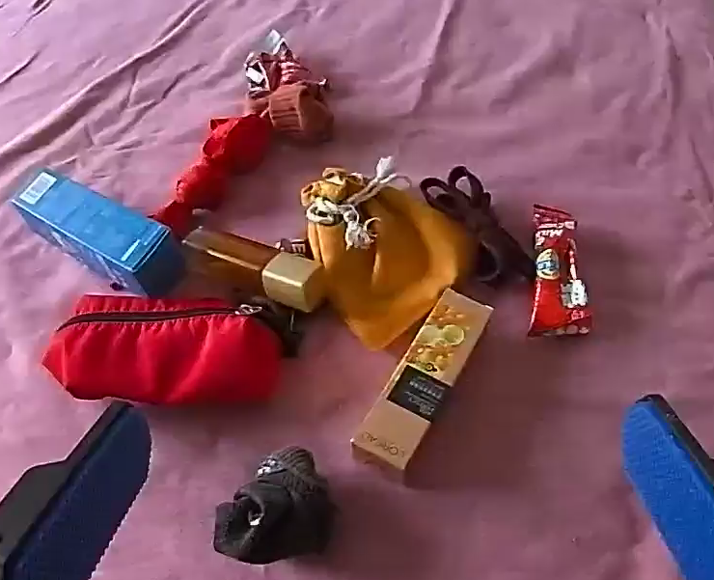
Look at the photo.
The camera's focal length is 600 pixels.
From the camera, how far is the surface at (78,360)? ~36.6 centimeters
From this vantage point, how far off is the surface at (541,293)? ~39.9 centimeters
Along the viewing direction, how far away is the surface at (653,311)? ~40.4 centimeters
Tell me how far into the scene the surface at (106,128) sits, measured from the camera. ~55.7 centimeters
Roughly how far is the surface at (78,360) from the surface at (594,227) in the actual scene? ~39.7 centimeters
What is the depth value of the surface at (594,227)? ~44.5 centimeters
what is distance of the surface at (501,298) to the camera ~41.9 centimeters
